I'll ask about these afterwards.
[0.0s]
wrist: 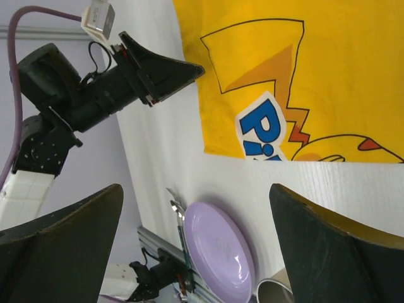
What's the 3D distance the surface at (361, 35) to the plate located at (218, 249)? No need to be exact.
42 cm
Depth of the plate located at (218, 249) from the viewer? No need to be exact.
49 cm
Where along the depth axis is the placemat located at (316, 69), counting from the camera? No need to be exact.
25 cm
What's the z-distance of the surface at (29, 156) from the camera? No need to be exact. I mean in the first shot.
33 cm
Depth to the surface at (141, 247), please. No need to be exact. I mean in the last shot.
95 cm
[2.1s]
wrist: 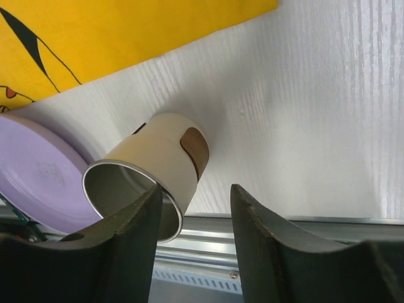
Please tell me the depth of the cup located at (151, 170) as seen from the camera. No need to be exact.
15 cm
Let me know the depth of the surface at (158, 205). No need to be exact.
13 cm
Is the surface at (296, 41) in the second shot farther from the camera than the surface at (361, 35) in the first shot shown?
nope
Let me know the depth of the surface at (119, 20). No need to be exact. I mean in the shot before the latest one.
64 cm
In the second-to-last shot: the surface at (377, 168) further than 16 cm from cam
yep
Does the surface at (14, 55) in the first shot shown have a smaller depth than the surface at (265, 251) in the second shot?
nope
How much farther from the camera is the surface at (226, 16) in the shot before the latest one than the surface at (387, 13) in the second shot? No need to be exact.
20 cm
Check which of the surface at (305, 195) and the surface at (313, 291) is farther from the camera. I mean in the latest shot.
the surface at (305, 195)
